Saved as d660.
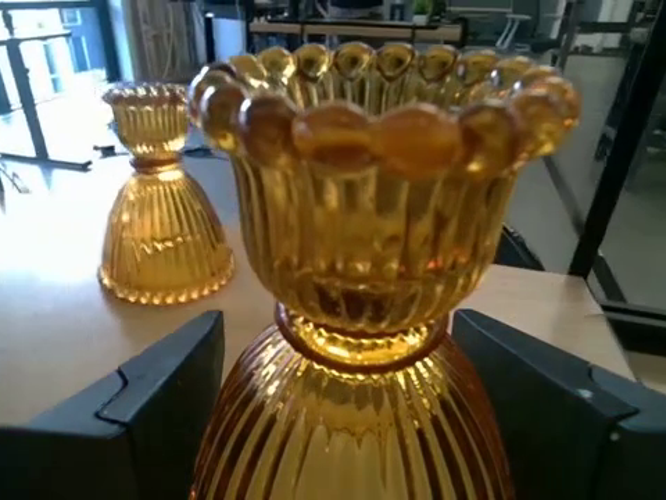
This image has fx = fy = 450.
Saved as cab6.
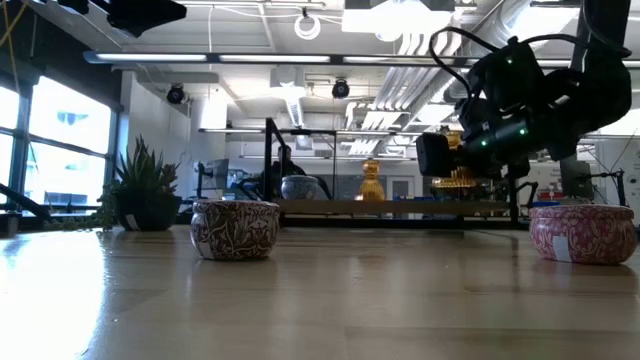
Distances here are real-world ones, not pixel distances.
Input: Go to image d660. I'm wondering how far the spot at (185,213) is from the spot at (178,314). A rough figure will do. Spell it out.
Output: two inches
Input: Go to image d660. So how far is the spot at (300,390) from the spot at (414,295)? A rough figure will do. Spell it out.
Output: one inch
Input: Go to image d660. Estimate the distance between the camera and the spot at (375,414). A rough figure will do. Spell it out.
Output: three inches
